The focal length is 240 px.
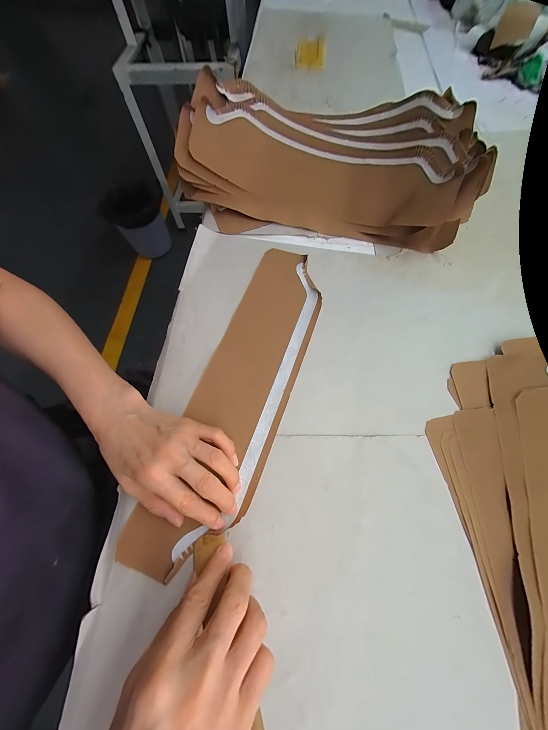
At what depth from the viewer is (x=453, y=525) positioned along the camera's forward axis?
241 mm

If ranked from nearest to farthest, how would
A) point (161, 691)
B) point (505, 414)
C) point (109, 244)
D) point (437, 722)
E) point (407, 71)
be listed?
1. point (161, 691)
2. point (437, 722)
3. point (505, 414)
4. point (407, 71)
5. point (109, 244)

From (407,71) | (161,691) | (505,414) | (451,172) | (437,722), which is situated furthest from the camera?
(407,71)

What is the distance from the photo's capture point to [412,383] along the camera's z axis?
298mm

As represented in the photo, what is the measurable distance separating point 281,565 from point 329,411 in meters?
0.157

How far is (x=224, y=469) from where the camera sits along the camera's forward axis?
8.90 inches

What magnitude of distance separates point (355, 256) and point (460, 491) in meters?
0.326

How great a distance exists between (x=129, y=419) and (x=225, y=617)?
17.6cm

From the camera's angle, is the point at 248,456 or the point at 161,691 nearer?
the point at 161,691

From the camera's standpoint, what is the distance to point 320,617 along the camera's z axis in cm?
21.7

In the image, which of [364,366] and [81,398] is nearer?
[81,398]

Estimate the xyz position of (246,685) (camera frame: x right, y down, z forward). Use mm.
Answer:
(-18, 206, 156)

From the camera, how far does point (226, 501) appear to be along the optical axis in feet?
0.737

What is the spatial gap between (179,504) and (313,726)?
0.653 feet

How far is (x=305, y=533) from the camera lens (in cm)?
24.2

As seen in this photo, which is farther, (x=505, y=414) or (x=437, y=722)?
(x=505, y=414)

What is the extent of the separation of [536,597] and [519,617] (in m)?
0.022

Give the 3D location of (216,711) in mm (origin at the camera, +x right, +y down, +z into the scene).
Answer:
(-33, 201, 140)

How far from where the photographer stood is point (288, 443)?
0.266m

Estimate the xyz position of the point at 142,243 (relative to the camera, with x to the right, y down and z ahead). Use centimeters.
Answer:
(-72.8, -67.4, 134.4)

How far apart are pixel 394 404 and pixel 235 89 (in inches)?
20.26

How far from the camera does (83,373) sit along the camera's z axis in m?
0.255

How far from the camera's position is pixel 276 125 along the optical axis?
0.395 meters
